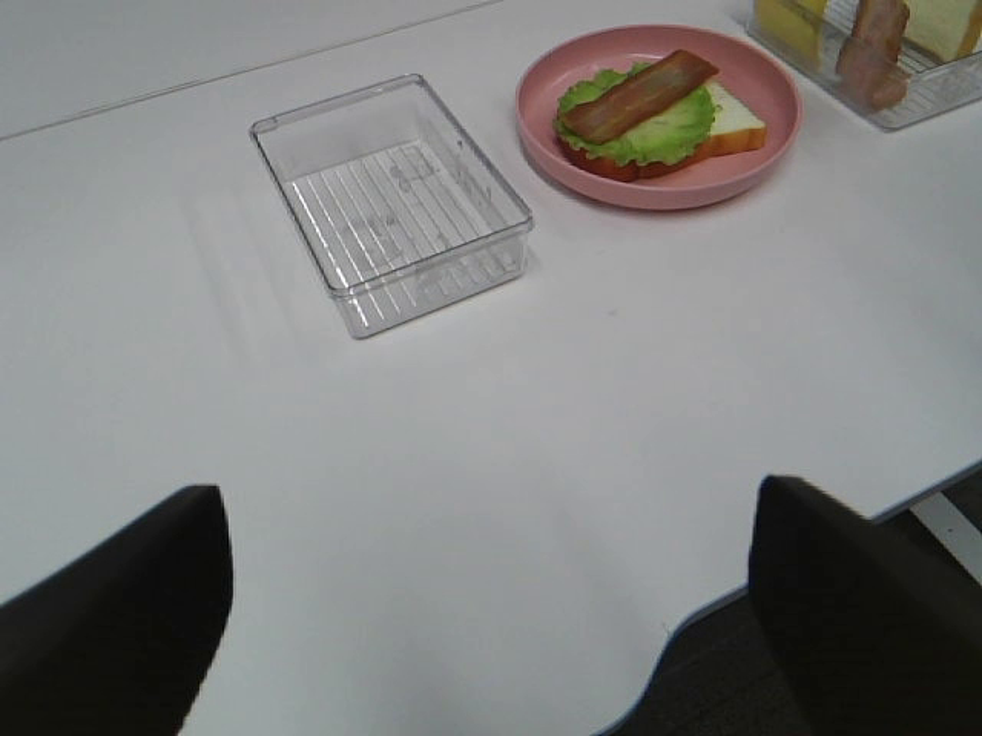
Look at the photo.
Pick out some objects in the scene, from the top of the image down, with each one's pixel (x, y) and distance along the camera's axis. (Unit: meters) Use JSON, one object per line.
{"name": "clear wire basket", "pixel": [810, 36], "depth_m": 0.606}
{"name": "bacon strip", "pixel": [866, 65], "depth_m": 0.565}
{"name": "pink plate", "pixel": [748, 71], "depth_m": 0.596}
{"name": "bacon strip", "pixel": [655, 88], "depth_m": 0.561}
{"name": "bread slice", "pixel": [735, 129], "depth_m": 0.546}
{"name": "green lettuce leaf", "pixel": [669, 137], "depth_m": 0.540}
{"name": "clear wire basket", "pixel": [401, 215], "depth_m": 0.541}

